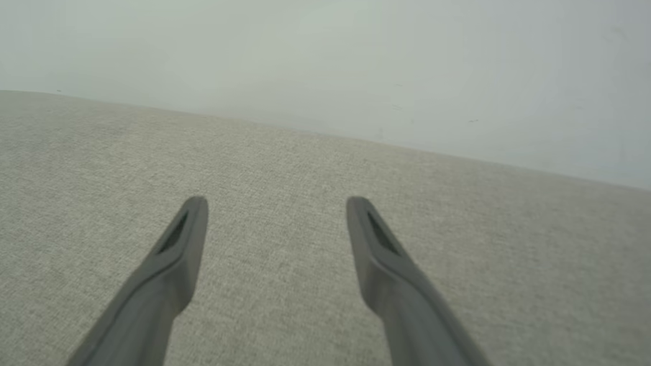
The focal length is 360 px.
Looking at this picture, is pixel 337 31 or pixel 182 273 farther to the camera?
pixel 337 31

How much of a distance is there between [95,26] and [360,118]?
0.47 meters

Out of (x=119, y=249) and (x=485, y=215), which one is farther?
(x=485, y=215)

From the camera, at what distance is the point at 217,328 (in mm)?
146

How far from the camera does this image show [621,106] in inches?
16.49

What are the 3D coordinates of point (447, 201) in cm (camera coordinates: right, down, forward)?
(8.1, 1.3, 24.9)

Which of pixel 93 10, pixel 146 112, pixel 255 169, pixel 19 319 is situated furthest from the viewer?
pixel 93 10

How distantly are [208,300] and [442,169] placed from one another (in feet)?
0.70

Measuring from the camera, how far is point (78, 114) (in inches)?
14.24

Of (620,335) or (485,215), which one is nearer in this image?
(620,335)

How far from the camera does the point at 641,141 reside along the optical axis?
1.409 ft

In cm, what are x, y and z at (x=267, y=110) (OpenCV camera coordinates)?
(-8.9, -11.2, 53.5)

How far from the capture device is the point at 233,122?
1.232ft

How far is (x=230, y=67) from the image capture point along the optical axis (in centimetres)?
51.7

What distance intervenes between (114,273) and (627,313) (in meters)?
0.25

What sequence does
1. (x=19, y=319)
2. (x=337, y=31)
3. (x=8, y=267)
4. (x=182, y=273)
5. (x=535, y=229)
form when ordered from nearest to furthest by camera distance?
(x=182, y=273) → (x=19, y=319) → (x=8, y=267) → (x=535, y=229) → (x=337, y=31)

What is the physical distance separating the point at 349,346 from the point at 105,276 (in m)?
0.12

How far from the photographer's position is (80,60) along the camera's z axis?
0.59 m

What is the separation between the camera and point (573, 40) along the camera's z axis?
0.40 metres

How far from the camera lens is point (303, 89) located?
19.86 inches

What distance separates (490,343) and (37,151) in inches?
13.75

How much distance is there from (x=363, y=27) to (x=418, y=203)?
29.1 cm

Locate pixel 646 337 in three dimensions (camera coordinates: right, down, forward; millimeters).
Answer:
(141, 68, 166)
